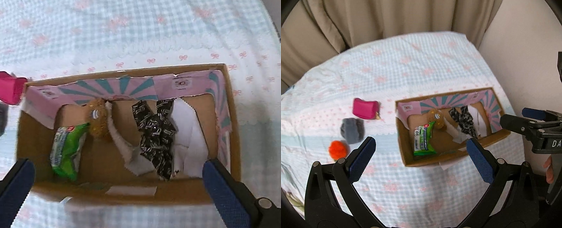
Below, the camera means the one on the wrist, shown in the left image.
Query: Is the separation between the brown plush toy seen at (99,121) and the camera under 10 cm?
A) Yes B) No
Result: B) No
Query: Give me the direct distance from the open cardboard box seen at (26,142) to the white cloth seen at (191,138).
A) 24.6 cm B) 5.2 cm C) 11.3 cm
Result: A) 24.6 cm
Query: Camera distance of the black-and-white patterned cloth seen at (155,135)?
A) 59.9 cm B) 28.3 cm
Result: B) 28.3 cm
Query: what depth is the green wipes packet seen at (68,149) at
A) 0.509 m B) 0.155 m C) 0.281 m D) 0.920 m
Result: C) 0.281 m
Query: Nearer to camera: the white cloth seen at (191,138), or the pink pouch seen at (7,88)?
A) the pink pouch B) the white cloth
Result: B) the white cloth
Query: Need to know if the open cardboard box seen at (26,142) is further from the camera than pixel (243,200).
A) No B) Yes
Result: B) Yes
